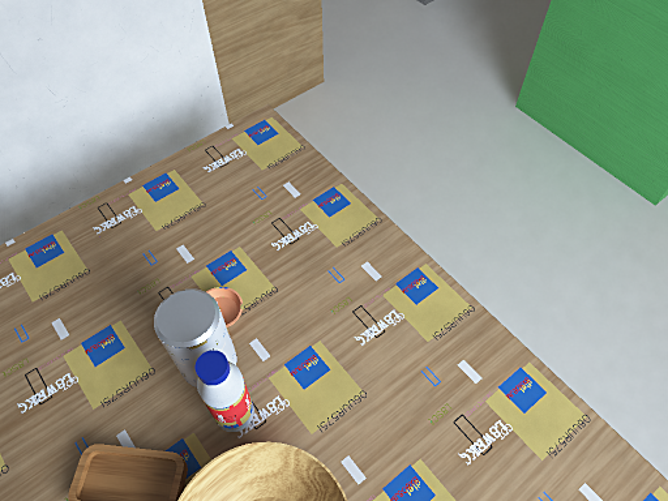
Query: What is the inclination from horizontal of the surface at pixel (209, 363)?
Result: 0 degrees
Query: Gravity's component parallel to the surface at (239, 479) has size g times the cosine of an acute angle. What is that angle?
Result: 41 degrees
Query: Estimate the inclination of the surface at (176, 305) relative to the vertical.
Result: 90 degrees
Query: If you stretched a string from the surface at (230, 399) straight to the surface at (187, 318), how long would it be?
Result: 9.1 cm
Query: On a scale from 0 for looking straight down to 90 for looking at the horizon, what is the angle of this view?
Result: 34 degrees
